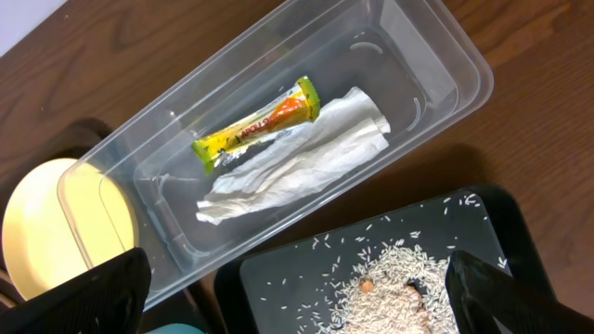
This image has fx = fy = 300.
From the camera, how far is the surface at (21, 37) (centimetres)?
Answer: I'd estimate 39.7 cm.
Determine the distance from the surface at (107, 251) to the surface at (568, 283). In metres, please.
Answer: They're about 0.399 m apart.
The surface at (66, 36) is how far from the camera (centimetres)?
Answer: 38.2 cm or so.
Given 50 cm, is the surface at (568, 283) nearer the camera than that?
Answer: yes
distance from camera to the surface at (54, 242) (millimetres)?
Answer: It's about 373 mm away.
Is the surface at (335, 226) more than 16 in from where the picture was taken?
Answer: no
